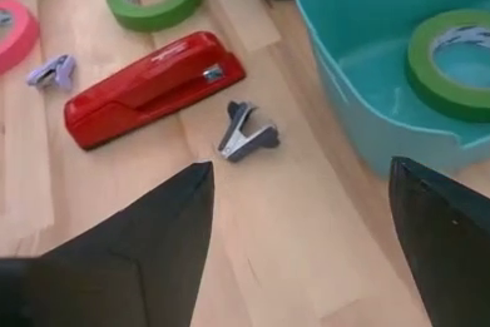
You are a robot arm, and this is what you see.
Measured from the camera, the green tape roll seen at (478, 28) is 399 mm away.
For the stapler seen at (191, 69), the width is 61 mm.
Relative to the camera, the stapler seen at (191, 69) sits at a depth of 394 mm.
The longest side of the stapler seen at (191, 69) is approximately 168 mm.
